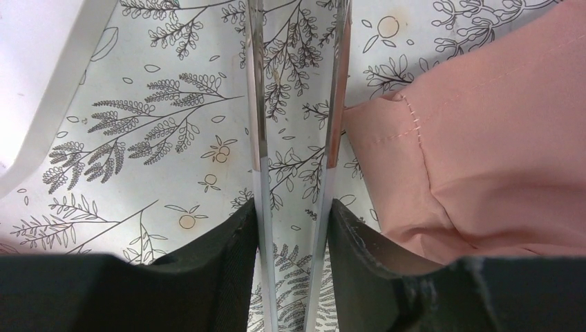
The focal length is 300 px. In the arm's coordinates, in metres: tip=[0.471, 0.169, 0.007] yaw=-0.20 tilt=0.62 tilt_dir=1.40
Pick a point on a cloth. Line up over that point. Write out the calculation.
Cloth: at (468, 142)
Where the gripper would land: (294, 203)
Gap right in the picture ≈ 0.078 m
Gap up in the picture ≈ 0.034 m
Picture right, in the arm's axes = (cos(yaw), sin(yaw)) = (cos(-0.20), sin(-0.20)) = (0.980, -0.199)
Picture up, in the arm's axes = (-sin(yaw), cos(yaw)) = (0.199, 0.980)
Move = gap right × picture right + gap up × picture up = 0.078 × (0.980, -0.199) + 0.034 × (0.199, 0.980) = (0.083, 0.018) m
Target = tip + move = (0.471, 0.169) + (0.083, 0.018) = (0.554, 0.187) m
Length of the move = √(0.083² + 0.018²) = 0.085 m
Lined up already (within 0.02 m)? 0.085 ≥ 0.02, so no
